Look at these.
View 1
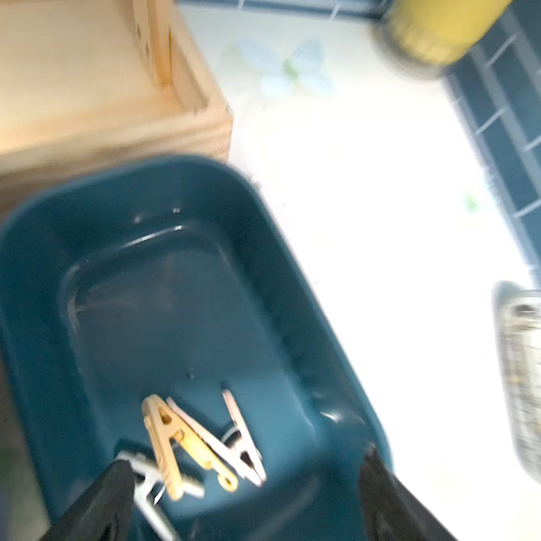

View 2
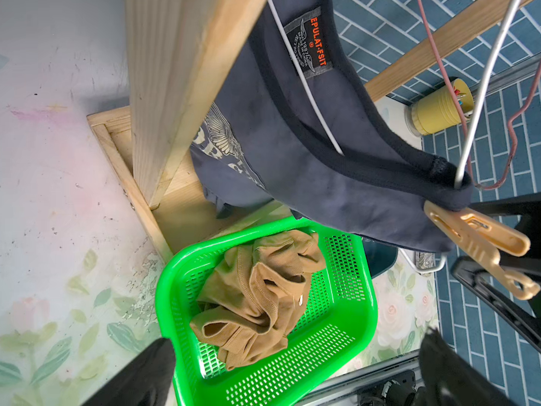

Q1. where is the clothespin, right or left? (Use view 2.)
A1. right

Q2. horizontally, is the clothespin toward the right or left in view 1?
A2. left

